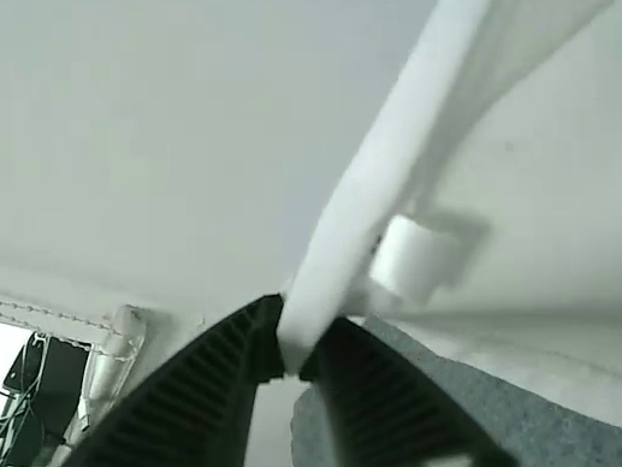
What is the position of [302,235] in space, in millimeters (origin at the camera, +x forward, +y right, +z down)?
(562, -9, 2)

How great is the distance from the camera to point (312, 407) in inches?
27.56

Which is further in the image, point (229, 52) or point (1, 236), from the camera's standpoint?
point (1, 236)

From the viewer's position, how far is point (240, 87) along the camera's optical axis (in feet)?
1.466

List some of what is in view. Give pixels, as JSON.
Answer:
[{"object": "shirt", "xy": [416, 154]}]

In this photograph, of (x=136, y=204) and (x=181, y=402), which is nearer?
(x=181, y=402)

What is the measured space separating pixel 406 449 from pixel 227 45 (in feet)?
1.280

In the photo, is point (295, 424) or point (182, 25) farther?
point (295, 424)

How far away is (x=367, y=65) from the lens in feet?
1.491

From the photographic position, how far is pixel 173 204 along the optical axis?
510 millimetres

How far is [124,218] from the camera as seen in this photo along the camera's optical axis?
20.12 inches

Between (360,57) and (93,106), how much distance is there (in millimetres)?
221

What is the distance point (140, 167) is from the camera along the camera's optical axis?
0.479 m

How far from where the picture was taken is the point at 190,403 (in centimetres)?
9.5

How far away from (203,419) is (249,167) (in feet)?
1.372

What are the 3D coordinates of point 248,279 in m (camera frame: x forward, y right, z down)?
(0.589, -0.068, 0.050)

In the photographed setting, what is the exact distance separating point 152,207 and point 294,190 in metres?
0.134

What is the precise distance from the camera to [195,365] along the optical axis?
0.340 feet
